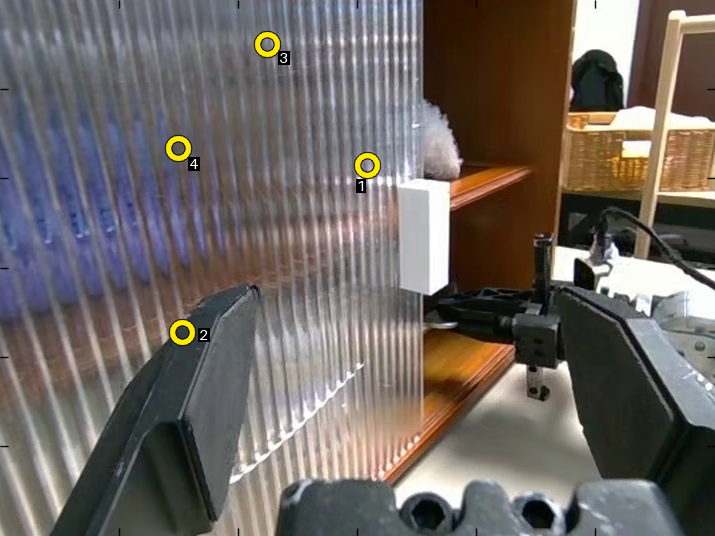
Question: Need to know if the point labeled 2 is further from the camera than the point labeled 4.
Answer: no

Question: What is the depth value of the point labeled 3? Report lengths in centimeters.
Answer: The depth is 18.2 centimeters.

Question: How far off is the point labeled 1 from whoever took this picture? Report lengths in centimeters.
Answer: Somewhere near 23.6 centimeters.

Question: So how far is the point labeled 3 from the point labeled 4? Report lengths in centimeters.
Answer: The distance is about 5.1 centimeters.

